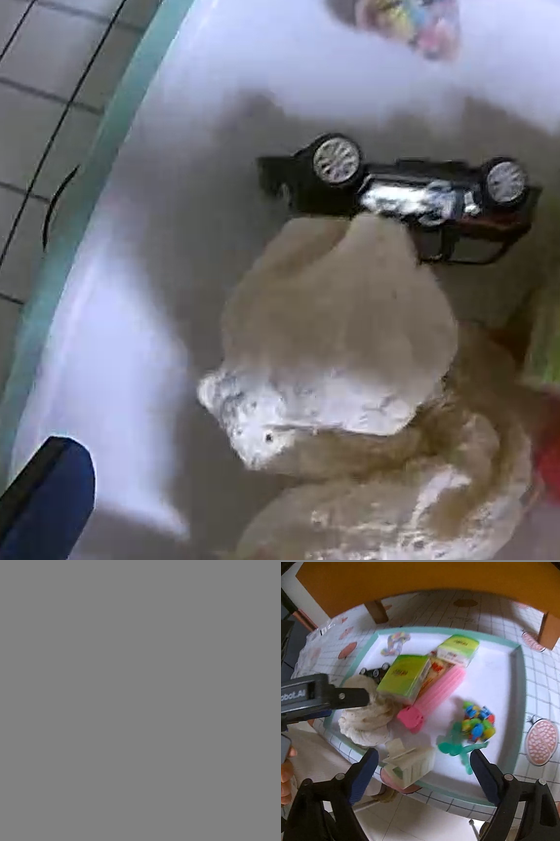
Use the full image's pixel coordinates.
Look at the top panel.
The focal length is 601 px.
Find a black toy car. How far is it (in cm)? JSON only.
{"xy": [404, 186], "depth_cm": 13.9}
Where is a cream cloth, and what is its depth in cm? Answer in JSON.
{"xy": [346, 342], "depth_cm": 11.0}
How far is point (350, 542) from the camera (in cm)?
11.8
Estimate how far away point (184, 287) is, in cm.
15.4
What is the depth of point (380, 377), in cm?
11.1
